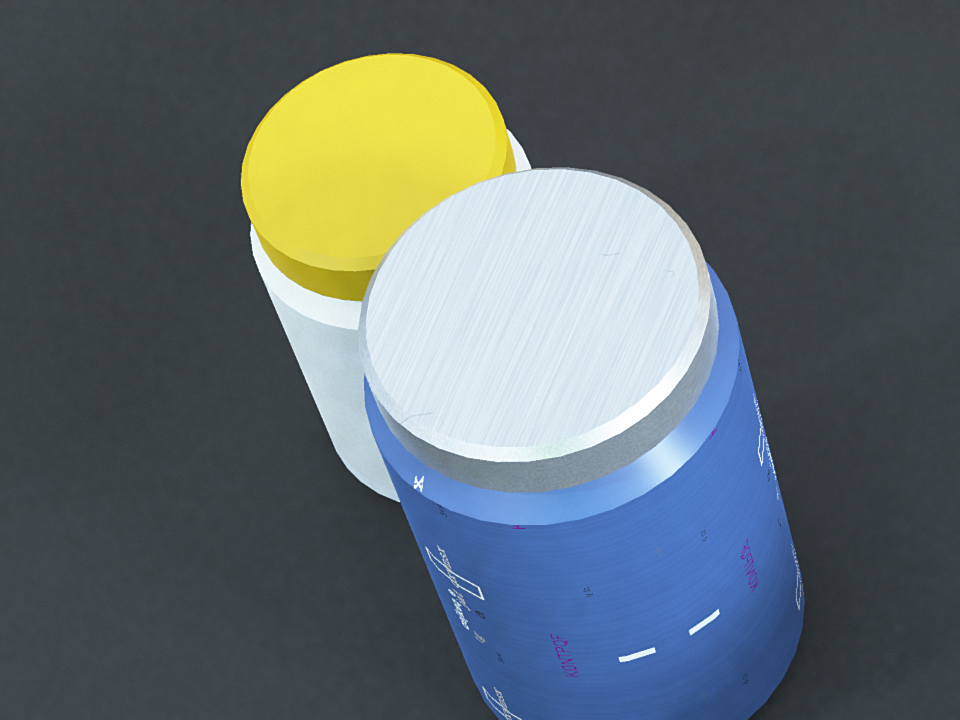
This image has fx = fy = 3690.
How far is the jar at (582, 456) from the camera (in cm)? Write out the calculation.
Actual span ≈ 7.4 cm
Edge pixels: (401, 503), (759, 412)
Apparent span = √((759 − 401)² + (503 − 412)²) = 369 px
Depth = focal length × actual span / apparent span = 3690 × 7.4 / 369 = 74.0 cm
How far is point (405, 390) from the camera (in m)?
0.71
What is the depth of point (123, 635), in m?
0.84
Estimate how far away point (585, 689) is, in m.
0.76
